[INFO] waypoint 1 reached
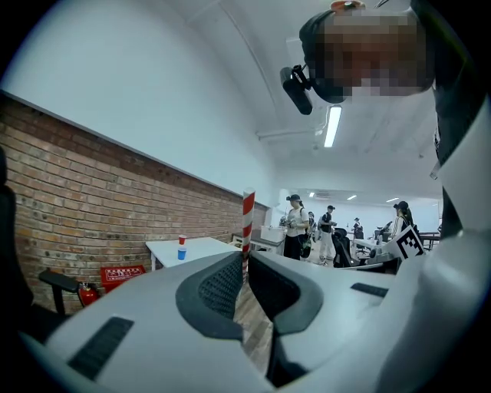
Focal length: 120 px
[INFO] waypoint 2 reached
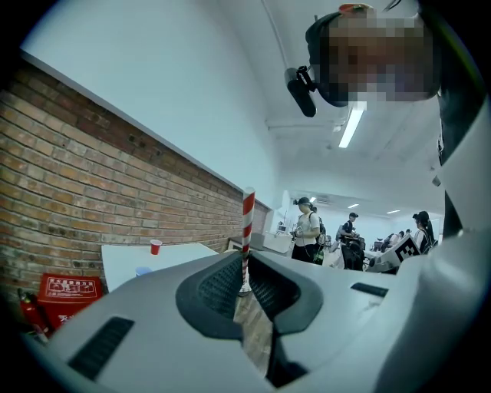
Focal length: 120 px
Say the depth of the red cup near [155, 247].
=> 0.59 m, roughly.
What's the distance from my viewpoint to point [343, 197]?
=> It's 2.89 m away.
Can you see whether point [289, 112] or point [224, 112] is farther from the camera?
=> Point [289, 112], by depth.
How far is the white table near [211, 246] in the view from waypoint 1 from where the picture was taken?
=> 1.17 m or so.
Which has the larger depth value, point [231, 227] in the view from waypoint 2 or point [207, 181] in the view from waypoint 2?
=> Point [231, 227] in the view from waypoint 2 is the farther one.
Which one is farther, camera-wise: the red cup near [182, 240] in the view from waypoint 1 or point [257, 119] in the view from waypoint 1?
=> Point [257, 119] in the view from waypoint 1 is more distant.
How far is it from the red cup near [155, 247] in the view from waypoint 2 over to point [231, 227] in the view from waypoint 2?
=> It comes to 1.19 m.
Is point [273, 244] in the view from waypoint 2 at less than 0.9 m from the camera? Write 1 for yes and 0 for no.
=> 0
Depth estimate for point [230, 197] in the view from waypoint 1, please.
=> 1.98 m or so.
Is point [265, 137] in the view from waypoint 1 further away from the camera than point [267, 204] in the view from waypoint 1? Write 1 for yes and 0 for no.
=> 0
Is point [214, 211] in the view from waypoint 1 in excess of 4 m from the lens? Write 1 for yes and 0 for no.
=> 0
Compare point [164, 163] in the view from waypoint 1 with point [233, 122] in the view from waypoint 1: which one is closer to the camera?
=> Point [164, 163] in the view from waypoint 1, it seems.
